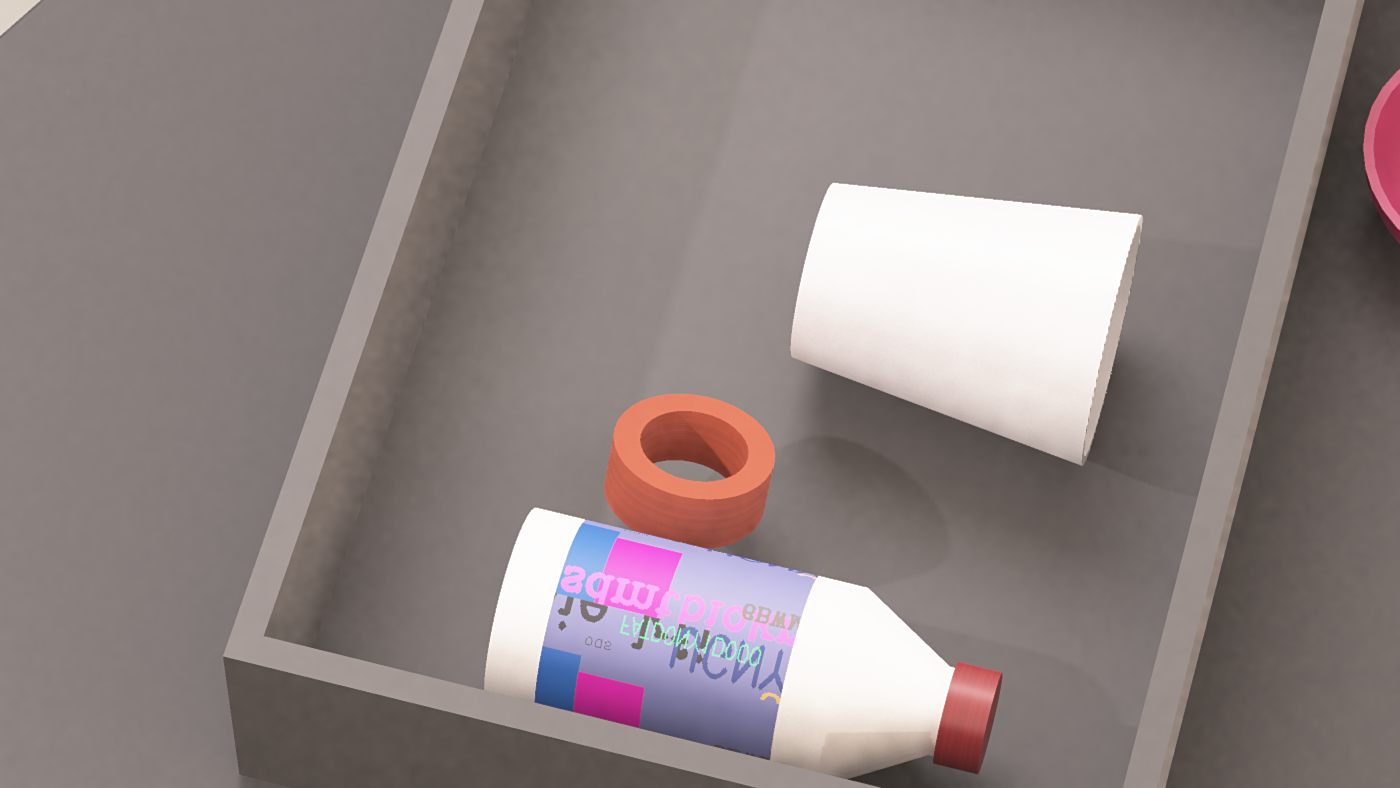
Operator: Can you tell how far the bottle at [727, 653] is from the camera?
1) 5.62m 2) 1.59m 3) 2.99m
Robot: 2
Operator: What's the z-distance of the surface at [159, 546] from the camera?
1) 2.51m 2) 1.12m 3) 0.75m 4) 1.68m
Robot: 4
Operator: Distance of the cup at [971, 307] from the lens?
1) 0.75m 2) 1.64m
Robot: 2
Operator: What's the camera depth reading for the surface at [265, 600]?
1) 1.08m 2) 2.33m 3) 1.58m 4) 3.43m
Robot: 3
Operator: i need the depth for the surface at [234, 712]
1) 3.26m 2) 1.60m
Robot: 2
Operator: need distance the bottle at [727, 653] to the cup at [971, 307]
1) 0.13m 2) 0.21m
Robot: 1
